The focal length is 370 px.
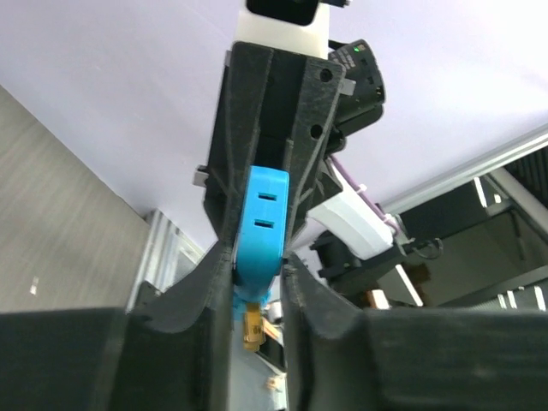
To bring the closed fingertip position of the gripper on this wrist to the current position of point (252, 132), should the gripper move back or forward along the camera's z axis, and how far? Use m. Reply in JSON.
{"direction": "forward", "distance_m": 0.049}

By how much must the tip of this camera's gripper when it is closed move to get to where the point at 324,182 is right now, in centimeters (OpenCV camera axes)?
(5.5, -4.1, 21.8)

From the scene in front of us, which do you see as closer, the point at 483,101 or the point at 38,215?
the point at 38,215

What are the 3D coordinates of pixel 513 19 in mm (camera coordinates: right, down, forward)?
(438, -341, 678)

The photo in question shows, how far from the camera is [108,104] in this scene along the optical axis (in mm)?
709

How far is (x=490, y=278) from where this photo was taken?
373.7 cm

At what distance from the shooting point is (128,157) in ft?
2.559

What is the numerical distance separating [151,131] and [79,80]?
155 mm

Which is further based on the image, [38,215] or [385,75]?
[385,75]

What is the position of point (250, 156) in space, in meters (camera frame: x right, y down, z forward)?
(-0.012, -0.026, 0.195)

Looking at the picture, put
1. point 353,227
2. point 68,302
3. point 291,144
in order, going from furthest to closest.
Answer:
1. point 68,302
2. point 353,227
3. point 291,144

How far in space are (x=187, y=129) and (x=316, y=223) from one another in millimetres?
354

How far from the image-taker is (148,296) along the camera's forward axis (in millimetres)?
693

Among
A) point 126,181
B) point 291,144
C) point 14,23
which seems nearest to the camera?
point 291,144

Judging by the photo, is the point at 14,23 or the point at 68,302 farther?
the point at 14,23

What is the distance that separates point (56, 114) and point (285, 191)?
2.381ft

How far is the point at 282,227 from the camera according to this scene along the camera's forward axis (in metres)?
0.139

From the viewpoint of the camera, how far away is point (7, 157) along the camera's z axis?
0.561m

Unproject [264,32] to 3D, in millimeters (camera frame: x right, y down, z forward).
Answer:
(-6, -102, 216)

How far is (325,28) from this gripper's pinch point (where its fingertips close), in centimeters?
15.1

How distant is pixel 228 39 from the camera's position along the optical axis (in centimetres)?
66.3

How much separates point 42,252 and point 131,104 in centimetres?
32.5

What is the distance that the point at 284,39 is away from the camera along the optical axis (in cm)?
21.7

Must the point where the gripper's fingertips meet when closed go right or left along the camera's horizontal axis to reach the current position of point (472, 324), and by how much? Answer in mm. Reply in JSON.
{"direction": "right", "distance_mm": 24}

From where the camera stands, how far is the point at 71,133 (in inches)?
28.84

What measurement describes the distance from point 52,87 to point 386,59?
2.060 ft

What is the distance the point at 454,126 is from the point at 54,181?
31.39 inches
